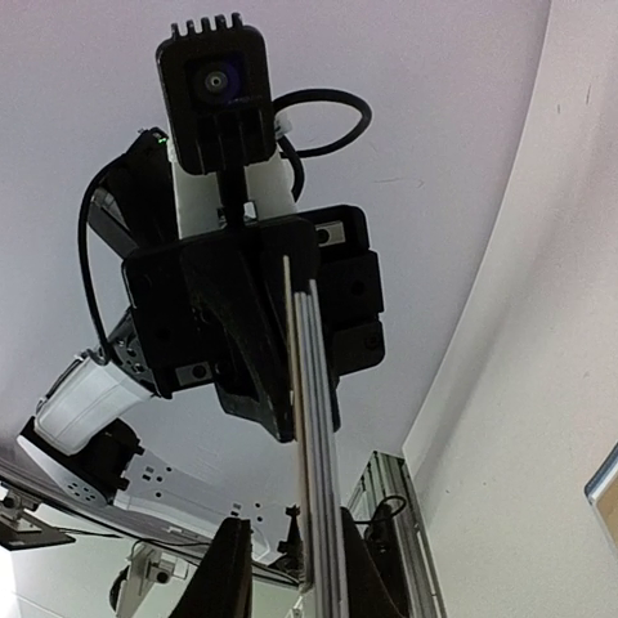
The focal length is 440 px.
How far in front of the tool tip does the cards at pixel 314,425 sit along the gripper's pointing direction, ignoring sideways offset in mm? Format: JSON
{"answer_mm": 10}
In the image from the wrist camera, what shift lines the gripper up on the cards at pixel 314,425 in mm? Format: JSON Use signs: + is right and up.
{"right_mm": 9, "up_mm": 26}
